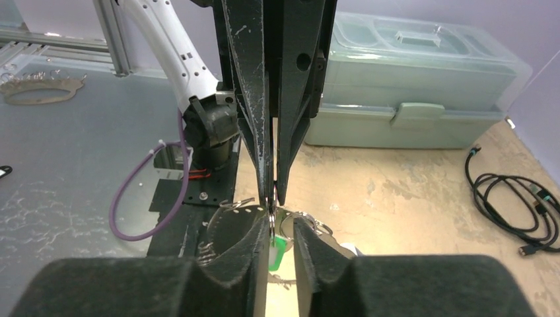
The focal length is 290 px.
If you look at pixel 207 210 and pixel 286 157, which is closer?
pixel 286 157

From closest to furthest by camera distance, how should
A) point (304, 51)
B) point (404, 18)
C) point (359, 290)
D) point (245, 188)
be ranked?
point (359, 290)
point (304, 51)
point (245, 188)
point (404, 18)

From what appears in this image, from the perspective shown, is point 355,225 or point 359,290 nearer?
point 359,290

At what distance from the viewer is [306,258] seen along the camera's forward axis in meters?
0.082

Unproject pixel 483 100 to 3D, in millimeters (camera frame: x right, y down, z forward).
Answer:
(386, -122, 555)

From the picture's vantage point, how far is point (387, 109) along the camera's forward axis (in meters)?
0.536

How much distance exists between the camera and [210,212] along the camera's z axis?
0.471 m

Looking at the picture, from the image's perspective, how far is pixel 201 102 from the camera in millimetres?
420

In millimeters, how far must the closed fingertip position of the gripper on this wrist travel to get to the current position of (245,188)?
376

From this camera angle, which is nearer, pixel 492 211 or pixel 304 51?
pixel 304 51

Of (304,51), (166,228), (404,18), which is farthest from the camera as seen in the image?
(404,18)

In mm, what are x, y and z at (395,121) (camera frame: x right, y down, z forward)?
(211, -78, 546)

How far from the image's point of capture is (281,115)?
160 mm

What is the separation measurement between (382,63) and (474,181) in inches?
13.49

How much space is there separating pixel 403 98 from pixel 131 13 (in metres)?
0.466

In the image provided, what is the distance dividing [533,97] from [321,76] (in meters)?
0.839

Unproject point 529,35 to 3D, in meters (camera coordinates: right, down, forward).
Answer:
(0.570, -0.297, 0.663)

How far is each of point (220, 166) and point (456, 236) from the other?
442mm

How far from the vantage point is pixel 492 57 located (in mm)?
527

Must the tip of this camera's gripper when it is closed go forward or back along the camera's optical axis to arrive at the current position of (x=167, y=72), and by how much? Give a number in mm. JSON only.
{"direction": "forward", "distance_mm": 279}

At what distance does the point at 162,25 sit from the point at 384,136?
1.471 feet

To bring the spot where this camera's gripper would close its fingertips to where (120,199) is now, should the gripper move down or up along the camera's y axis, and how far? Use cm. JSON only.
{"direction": "down", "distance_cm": 3.4}

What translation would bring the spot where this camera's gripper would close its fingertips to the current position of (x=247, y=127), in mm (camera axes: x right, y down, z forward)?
(-25, -51, 56)

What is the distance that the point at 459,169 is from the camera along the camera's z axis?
2.054 feet

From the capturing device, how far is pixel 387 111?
0.536m

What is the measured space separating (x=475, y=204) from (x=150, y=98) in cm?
71.7

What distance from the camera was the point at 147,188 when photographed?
483 mm
